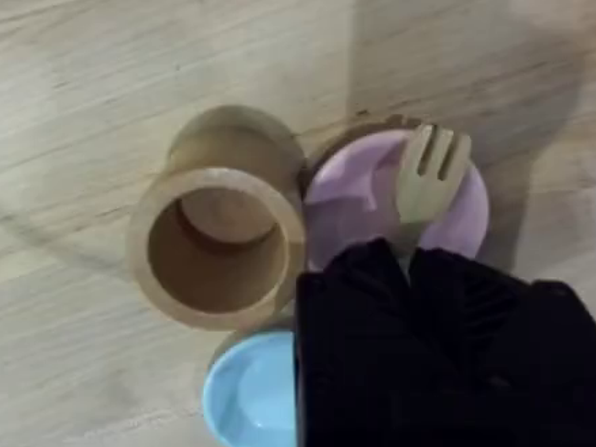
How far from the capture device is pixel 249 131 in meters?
0.197

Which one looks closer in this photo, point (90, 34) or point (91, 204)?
point (90, 34)

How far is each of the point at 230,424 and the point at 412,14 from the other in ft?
0.667

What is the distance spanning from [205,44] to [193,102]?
23mm

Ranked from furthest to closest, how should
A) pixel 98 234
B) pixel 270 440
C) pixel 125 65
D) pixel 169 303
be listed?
1. pixel 270 440
2. pixel 98 234
3. pixel 125 65
4. pixel 169 303

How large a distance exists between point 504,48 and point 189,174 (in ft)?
0.438

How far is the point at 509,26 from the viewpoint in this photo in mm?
191

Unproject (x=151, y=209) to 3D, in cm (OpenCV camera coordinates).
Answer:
(-4.5, -0.4, 15.1)

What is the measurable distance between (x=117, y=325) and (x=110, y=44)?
124 mm

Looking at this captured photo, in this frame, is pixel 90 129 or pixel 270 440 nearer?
pixel 90 129

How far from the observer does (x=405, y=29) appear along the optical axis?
0.189 metres

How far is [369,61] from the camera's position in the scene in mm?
193

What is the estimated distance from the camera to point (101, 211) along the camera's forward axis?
20.8 cm

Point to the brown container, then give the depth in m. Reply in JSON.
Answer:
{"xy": [217, 245], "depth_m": 0.207}

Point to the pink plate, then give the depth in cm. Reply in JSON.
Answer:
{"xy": [346, 196], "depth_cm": 20.2}

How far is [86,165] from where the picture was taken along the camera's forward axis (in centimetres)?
20.0

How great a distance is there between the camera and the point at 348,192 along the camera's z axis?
201 mm

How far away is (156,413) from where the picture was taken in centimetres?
25.1

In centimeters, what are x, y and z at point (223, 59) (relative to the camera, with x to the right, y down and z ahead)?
(-2.9, -6.3, 18.9)

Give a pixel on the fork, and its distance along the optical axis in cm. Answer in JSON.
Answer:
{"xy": [429, 174], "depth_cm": 20.1}
